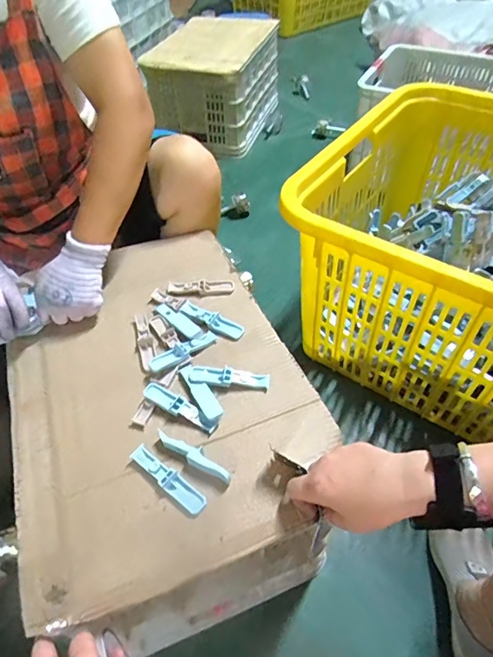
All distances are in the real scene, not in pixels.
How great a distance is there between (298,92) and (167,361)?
2.04 m

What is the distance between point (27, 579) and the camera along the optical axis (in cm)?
41.2

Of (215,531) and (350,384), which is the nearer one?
(215,531)

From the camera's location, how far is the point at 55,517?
1.454 ft

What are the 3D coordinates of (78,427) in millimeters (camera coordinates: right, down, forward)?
(-203, 120, 521)

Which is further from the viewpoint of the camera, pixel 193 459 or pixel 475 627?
pixel 475 627

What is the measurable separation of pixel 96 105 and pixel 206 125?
3.621 feet

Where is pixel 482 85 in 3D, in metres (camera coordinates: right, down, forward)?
(0.861, -0.888, 1.578)

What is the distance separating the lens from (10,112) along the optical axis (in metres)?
0.60

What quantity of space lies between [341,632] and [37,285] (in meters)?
0.67

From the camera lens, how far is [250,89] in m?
1.62

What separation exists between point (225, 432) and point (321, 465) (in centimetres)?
13.6

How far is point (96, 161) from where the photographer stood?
0.61m

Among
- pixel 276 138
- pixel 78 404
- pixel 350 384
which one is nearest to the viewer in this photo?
pixel 78 404

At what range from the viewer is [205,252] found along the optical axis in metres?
0.73

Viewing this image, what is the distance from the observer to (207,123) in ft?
5.29

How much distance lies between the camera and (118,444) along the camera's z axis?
0.50 metres

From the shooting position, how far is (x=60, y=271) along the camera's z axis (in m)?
0.59

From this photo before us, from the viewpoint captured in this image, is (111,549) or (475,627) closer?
(111,549)

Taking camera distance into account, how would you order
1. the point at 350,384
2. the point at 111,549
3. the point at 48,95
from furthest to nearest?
the point at 350,384
the point at 48,95
the point at 111,549

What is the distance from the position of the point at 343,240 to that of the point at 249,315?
0.17 meters

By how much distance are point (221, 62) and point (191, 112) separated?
19.5 centimetres

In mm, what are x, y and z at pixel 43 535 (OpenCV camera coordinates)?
(-203, 206, 431)
